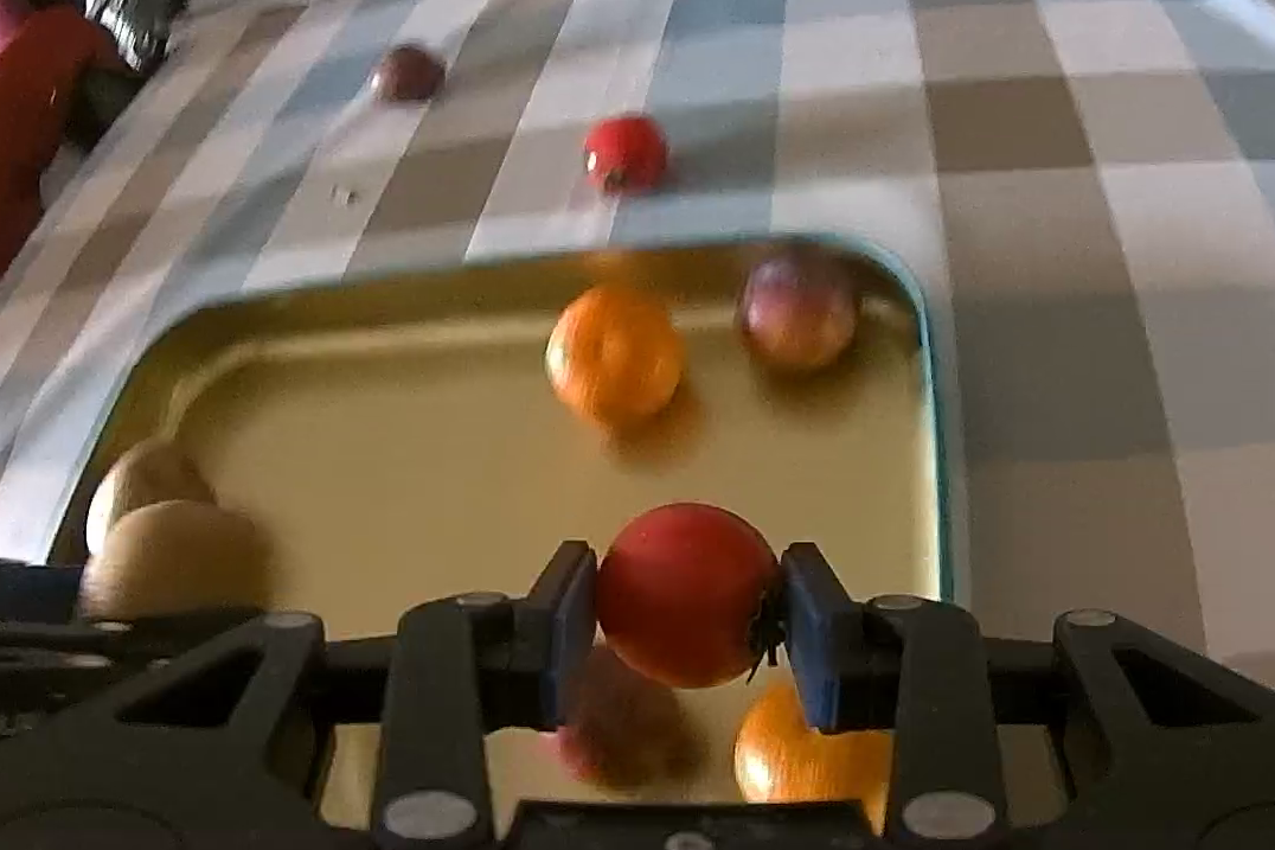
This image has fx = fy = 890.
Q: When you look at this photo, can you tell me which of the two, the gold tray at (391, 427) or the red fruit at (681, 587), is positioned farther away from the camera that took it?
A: the gold tray
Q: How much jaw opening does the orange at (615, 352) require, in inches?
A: 1.6 in
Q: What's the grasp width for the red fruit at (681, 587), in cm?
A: 2.5 cm
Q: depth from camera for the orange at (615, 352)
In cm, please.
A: 26.2 cm
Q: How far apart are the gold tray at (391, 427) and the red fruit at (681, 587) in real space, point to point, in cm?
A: 20.3 cm
